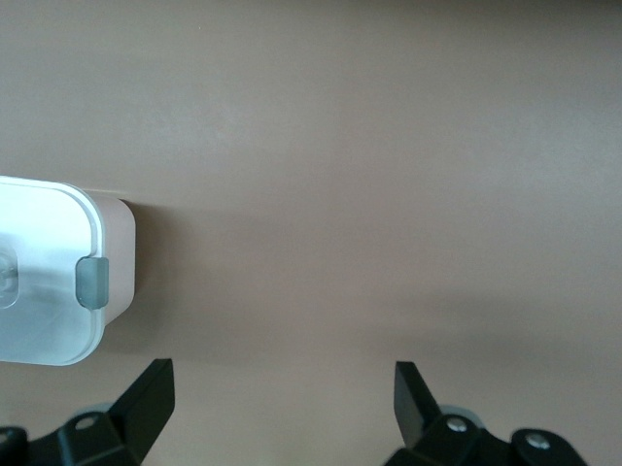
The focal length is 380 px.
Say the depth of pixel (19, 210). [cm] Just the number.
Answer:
45.4
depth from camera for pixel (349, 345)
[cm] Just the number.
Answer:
61.5
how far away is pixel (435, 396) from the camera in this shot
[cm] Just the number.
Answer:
61.7
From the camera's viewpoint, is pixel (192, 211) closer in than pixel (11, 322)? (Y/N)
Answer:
N.
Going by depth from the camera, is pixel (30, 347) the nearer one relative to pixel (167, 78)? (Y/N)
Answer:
Y.
